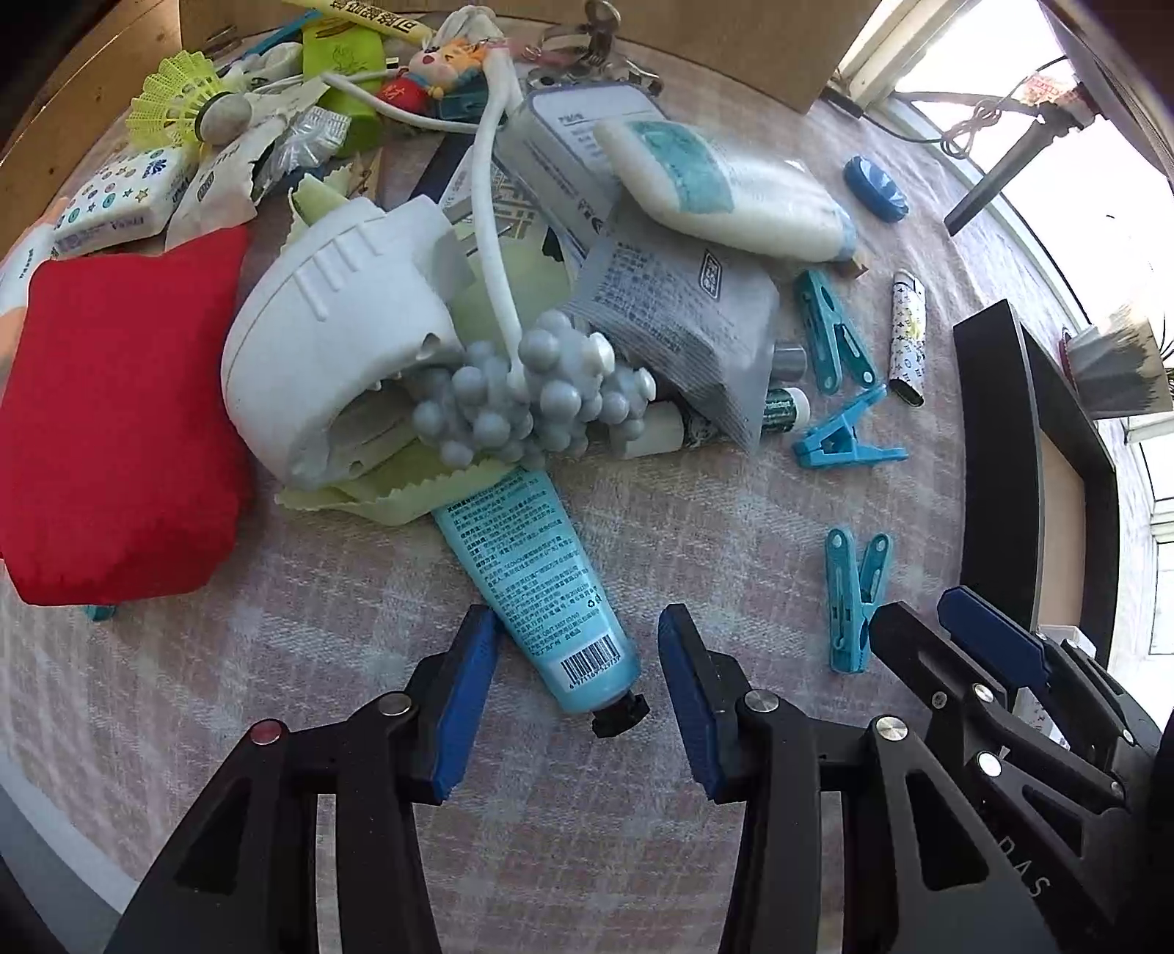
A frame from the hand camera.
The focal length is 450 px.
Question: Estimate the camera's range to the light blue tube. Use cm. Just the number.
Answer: 11.7

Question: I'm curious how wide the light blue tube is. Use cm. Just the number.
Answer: 2.7

